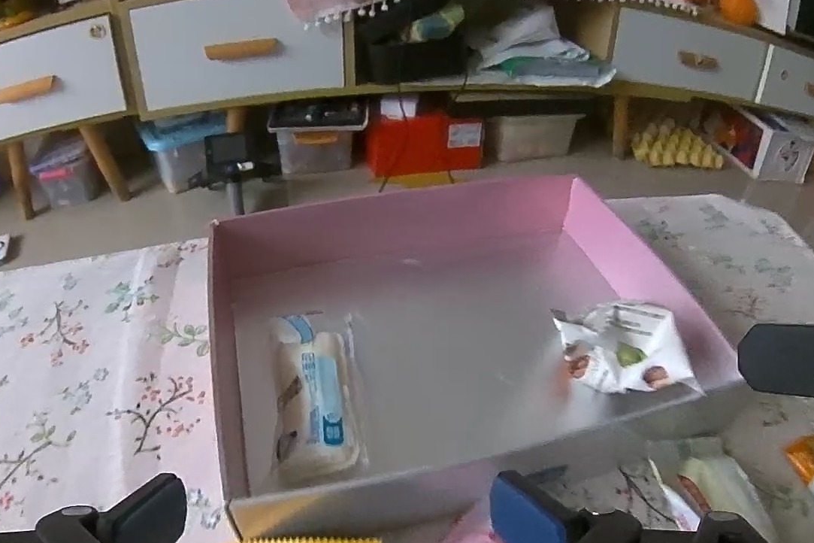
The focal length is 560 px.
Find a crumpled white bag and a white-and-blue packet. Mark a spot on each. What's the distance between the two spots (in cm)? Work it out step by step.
Crumpled white bag: at (624, 353), depth ≈ 24.1 cm
White-and-blue packet: at (315, 396), depth ≈ 25.2 cm
Offset across the image ≈ 14.6 cm
Depth offset = 25.2 − 24.1 = 1.1 cm
Straight-line distance = √(offset across the image² + depth offset²) = √(14.6² + 1.1²) = 14.6 cm
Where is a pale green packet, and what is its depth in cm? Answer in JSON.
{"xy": [715, 480], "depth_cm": 21.8}
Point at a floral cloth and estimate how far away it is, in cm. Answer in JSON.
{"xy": [38, 367], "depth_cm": 30.9}
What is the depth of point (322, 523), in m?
0.21
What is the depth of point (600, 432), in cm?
21.1
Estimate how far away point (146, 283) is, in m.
0.35
